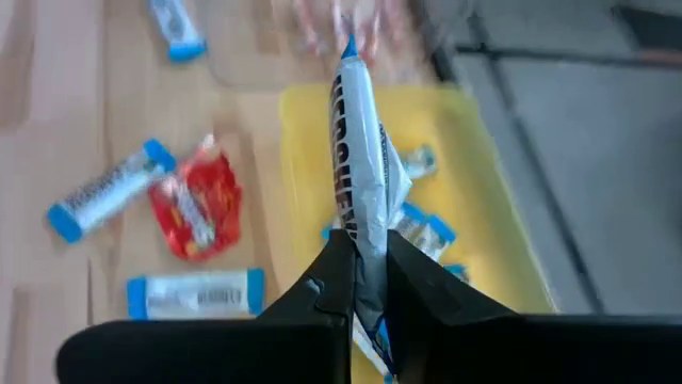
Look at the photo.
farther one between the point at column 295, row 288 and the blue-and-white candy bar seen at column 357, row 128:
The blue-and-white candy bar seen at column 357, row 128
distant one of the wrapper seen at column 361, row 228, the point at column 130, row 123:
The point at column 130, row 123
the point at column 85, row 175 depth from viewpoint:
10.8 inches
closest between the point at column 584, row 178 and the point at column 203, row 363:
The point at column 203, row 363
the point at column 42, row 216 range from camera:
10.1 inches
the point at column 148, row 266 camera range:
10.3 inches
